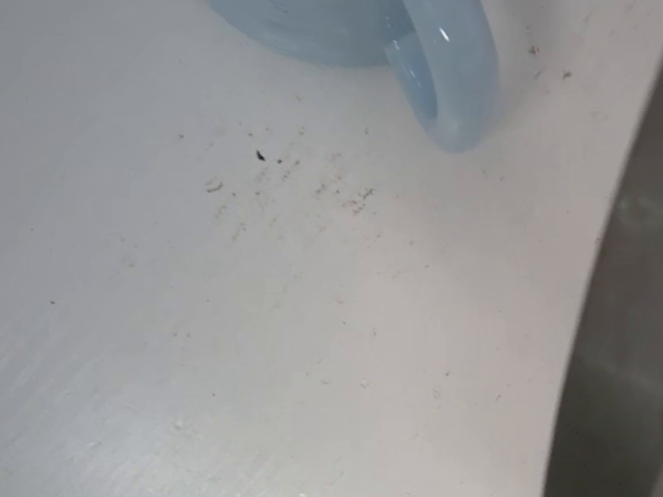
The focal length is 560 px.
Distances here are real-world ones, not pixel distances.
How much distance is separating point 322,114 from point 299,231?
0.131ft

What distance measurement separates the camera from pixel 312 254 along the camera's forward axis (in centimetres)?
22.8

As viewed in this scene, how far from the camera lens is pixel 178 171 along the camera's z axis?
0.764ft

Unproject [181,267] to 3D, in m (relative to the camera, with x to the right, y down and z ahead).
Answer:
(-0.047, 0.009, 0.232)

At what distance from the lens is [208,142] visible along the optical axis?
232 mm

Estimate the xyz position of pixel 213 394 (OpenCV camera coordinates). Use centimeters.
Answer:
(-4.0, 5.1, 22.9)

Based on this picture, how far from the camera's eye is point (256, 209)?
23.0 cm

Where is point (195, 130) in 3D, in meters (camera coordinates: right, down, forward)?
(-0.040, -0.035, 0.233)

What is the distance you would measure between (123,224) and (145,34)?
5.9 centimetres

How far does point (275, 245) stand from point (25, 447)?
0.103 metres

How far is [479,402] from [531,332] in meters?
0.035

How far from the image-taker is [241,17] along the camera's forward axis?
214mm

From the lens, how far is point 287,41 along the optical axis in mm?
211

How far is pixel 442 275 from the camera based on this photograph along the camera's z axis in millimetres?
224

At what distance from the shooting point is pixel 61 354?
233mm

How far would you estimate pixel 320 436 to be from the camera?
22.6 cm

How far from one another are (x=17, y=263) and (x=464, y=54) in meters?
0.164

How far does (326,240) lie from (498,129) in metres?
0.077
